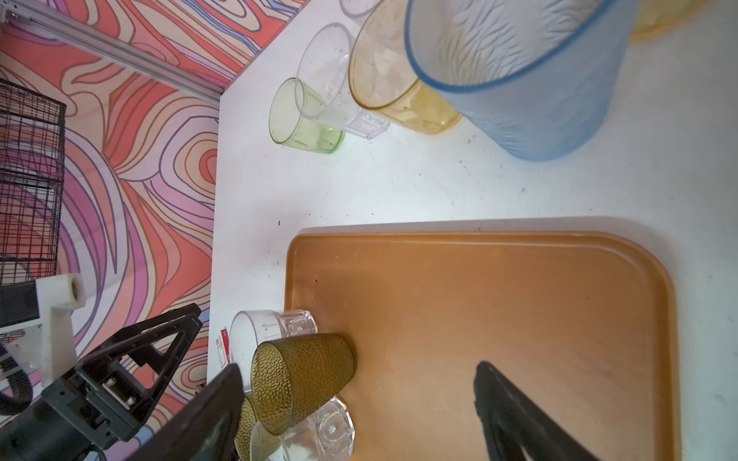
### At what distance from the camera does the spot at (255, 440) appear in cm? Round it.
28 cm

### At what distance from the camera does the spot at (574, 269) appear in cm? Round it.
18 cm

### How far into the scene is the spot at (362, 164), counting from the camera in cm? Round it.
33 cm

